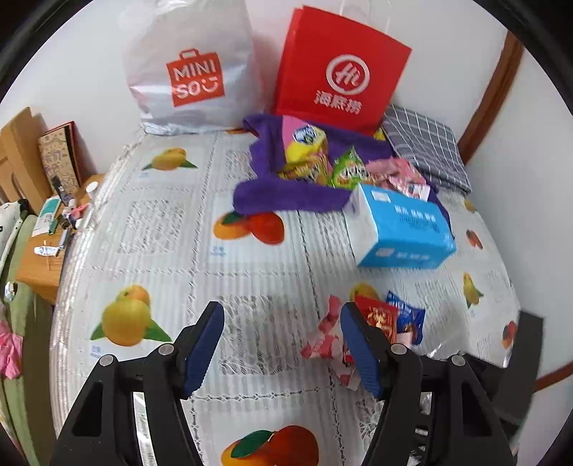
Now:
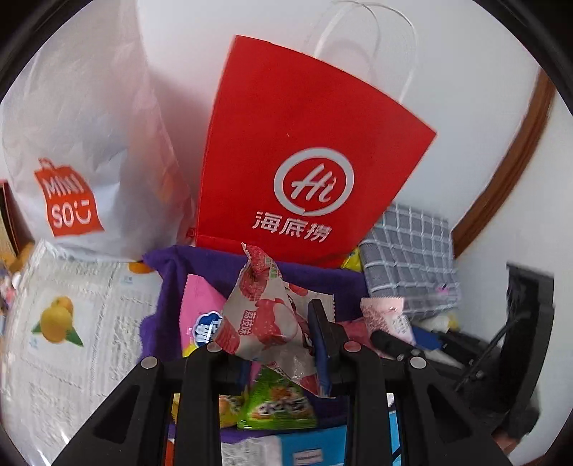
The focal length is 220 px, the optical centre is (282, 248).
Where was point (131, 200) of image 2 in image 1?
[247, 78]
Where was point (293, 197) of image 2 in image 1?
[337, 82]
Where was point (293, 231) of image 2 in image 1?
[339, 105]
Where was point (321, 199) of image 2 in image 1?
[353, 83]
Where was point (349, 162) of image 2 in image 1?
[365, 63]
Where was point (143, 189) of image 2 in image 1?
[253, 74]
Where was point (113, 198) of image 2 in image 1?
[239, 73]
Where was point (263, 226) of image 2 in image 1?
[321, 101]
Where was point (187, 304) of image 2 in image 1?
[287, 125]
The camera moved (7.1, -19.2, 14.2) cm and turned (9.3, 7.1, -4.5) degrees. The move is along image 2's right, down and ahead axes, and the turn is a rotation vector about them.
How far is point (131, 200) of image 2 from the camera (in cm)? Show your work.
In image 1: (247, 78)
Lens distortion: too large to triangulate
Depth ≈ 17.1 cm
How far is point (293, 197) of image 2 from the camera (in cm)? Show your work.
In image 1: (337, 82)
Lens distortion: too large to triangulate
Depth ≈ 22.9 cm
